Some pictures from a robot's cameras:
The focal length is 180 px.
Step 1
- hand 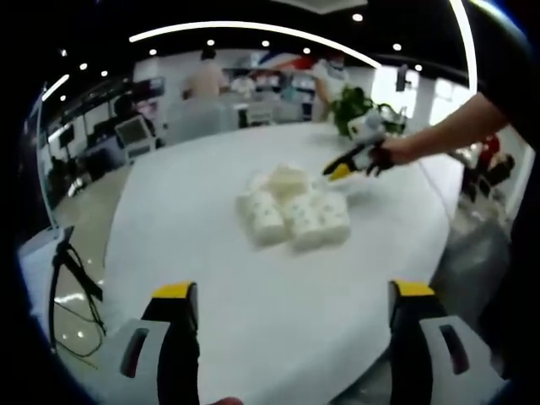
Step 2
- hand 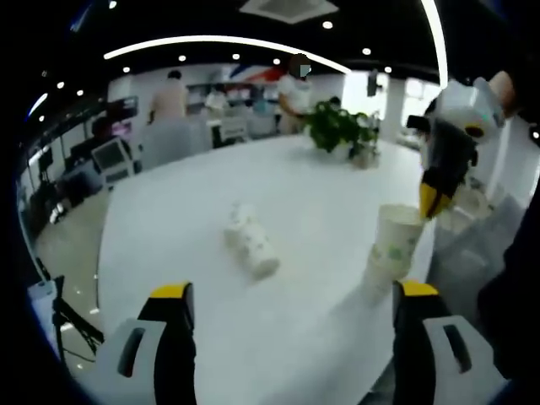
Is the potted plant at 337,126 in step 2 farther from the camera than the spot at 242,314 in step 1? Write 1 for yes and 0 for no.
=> 1
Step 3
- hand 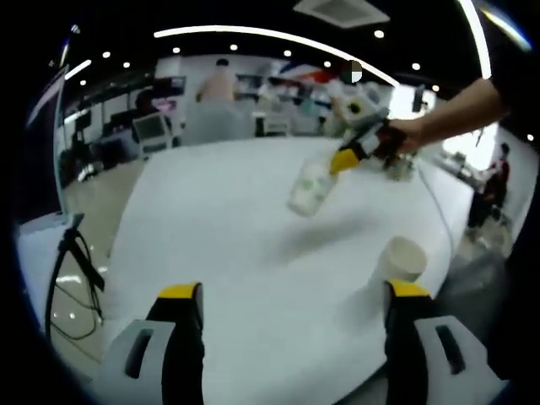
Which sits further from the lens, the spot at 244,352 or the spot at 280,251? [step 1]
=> spot at 280,251
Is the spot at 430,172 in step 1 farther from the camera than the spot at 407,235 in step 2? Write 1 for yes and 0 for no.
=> 1
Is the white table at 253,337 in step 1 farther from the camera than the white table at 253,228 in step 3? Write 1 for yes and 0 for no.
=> 0
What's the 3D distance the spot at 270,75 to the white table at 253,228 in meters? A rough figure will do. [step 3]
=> 5.25
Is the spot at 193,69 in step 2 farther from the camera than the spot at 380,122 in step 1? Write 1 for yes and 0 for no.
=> 1
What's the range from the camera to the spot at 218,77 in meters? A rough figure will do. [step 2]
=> 3.75
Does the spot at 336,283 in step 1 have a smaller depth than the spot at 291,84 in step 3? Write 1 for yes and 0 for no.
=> 1
